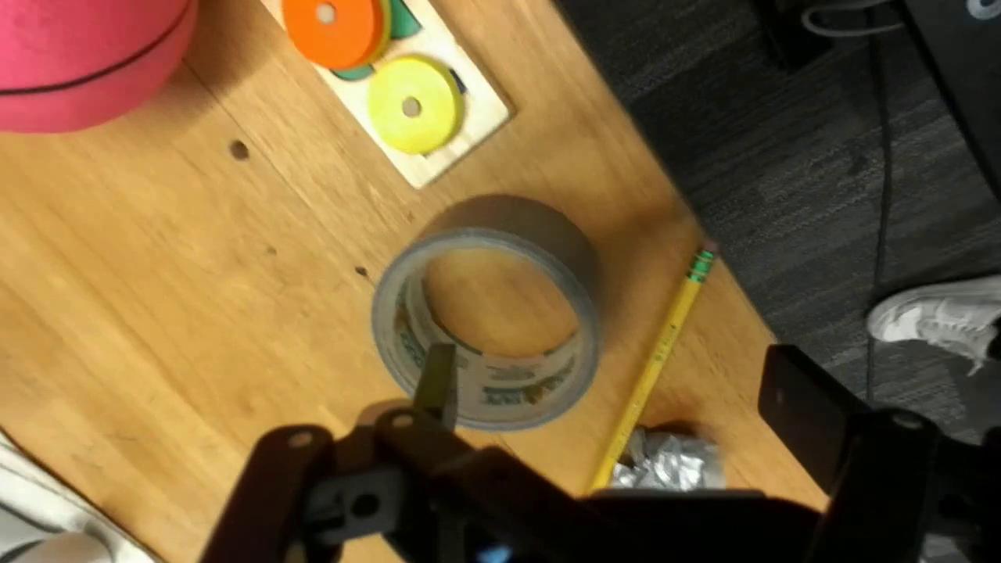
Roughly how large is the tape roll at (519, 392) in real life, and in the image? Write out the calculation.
Real size: about 10.0 cm
Opposite edges: (479, 197), (492, 430)
Apparent size = sqrt((492 - 479)^2 + (430 - 197)^2) = 233 px
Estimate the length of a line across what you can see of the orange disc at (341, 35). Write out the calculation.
Real size: about 3.6 cm
Opposite edges: (289, 35), (388, 35)
Apparent size = 388 - 289 = 99 px
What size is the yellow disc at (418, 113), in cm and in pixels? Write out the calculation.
Real size: about 3.7 cm
Opposite edges: (395, 59), (434, 148)
Apparent size = sqrt((434 - 395)^2 + (148 - 59)^2) = 97 px
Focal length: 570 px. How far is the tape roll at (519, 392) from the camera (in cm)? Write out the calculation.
Depth = focal length * real size / apparent size = 570 * 10.0 / 233 = 24.5 cm
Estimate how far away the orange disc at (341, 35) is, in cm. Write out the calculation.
Depth = focal length * real size / apparent size = 570 * 3.6 / 99 = 20.7 cm
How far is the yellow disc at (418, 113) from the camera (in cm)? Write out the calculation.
Depth = focal length * real size / apparent size = 570 * 3.7 / 97 = 21.7 cm
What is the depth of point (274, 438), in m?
0.107
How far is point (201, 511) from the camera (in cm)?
37.8
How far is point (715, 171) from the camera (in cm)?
110.9
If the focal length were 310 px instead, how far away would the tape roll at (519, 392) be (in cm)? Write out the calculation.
Depth = focal length * real size / apparent size = 310 * 10.0 / 233 = 13.3 cm
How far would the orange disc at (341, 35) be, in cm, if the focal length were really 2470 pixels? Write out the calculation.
Depth = focal length * real size / apparent size = 2470 * 3.6 / 99 = 89.8 cm
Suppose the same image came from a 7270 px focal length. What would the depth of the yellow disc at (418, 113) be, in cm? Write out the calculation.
Depth = focal length * real size / apparent size = 7270 * 3.7 / 97 = 277.3 cm
